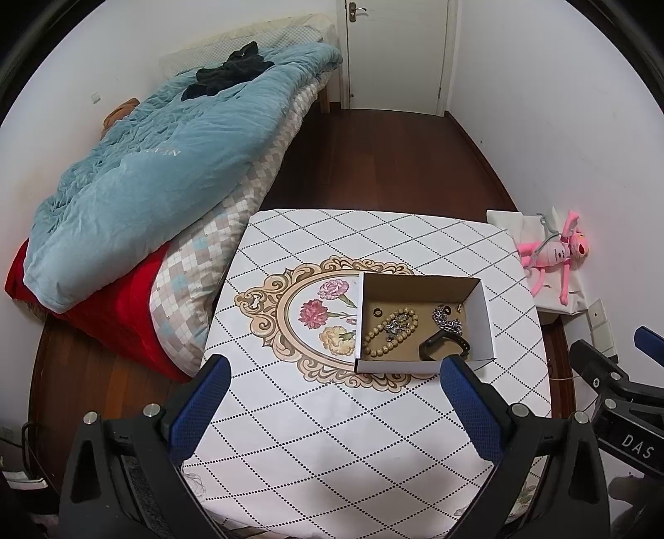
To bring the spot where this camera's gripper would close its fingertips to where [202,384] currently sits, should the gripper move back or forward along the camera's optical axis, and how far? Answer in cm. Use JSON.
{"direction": "back", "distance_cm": 4.8}

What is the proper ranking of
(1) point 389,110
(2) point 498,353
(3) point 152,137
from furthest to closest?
1. (1) point 389,110
2. (3) point 152,137
3. (2) point 498,353

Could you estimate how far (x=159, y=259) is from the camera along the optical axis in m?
0.39

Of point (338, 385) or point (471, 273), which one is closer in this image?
point (338, 385)

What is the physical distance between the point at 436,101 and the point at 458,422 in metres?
2.40

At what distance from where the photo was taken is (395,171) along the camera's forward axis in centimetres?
130.5

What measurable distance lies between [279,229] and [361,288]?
24.0cm

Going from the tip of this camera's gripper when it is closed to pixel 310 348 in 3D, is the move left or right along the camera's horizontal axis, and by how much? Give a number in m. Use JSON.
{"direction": "left", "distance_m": 0.034}

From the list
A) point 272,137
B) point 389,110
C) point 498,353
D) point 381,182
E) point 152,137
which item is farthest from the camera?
point 389,110

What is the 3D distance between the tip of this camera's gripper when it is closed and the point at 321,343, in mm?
234

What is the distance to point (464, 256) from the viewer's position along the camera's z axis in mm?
429

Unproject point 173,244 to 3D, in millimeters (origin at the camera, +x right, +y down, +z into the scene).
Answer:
(-315, -73, 426)

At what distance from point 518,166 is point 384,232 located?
1083 millimetres

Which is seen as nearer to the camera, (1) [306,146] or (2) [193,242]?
(2) [193,242]

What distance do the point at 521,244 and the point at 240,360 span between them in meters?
0.95

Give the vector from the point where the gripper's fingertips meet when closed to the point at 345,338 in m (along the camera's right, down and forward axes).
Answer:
(0.017, 0.048, 0.230)

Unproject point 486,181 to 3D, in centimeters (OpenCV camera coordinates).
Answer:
(93.4, -61.6, 127.3)

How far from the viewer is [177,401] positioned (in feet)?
0.23

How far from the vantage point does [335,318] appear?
37.8cm

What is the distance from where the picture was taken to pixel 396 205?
3.766 feet

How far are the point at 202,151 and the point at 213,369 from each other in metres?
0.50

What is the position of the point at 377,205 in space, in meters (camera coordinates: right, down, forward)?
(0.206, -0.357, 1.149)

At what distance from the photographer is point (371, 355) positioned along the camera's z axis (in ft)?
1.12

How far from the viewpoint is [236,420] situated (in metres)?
0.30

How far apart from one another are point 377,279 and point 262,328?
0.19 m

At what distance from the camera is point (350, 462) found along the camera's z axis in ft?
0.87

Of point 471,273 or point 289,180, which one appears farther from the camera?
point 289,180
